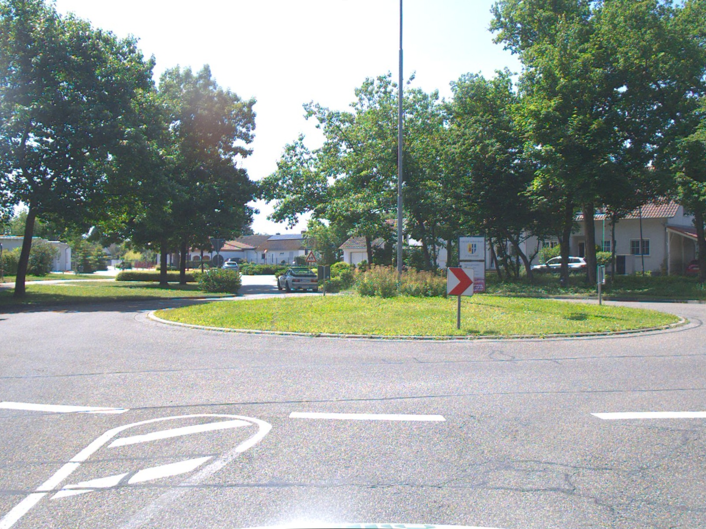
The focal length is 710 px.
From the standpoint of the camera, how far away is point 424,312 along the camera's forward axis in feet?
52.4

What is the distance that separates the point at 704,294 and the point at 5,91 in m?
28.1

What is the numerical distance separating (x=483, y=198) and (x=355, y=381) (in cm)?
3090

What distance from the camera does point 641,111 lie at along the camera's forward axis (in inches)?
1518

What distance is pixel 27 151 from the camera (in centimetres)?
2387

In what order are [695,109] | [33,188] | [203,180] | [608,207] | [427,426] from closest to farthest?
1. [427,426]
2. [33,188]
3. [695,109]
4. [608,207]
5. [203,180]

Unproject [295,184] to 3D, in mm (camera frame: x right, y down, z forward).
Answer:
(-3311, -4407, 41045)

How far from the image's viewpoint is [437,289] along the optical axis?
62.2 feet

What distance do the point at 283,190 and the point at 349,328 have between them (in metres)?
30.0

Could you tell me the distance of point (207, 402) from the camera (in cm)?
760

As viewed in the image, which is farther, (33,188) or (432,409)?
(33,188)

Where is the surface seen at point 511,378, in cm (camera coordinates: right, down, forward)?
(198, 136, 894)

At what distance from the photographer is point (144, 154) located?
23663 mm

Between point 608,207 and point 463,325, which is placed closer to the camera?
point 463,325

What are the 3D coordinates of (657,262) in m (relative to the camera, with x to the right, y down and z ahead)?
(21.48, -0.17, 50.64)

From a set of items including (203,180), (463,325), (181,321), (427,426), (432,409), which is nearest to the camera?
(427,426)

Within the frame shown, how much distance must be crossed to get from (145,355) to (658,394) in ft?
23.6

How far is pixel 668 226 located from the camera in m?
49.7

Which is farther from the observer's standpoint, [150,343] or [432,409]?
[150,343]

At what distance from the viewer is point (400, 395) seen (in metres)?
7.93

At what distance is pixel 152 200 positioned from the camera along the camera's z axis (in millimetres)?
26514

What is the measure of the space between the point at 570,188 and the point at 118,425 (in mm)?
27635

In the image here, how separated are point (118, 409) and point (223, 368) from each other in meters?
2.59
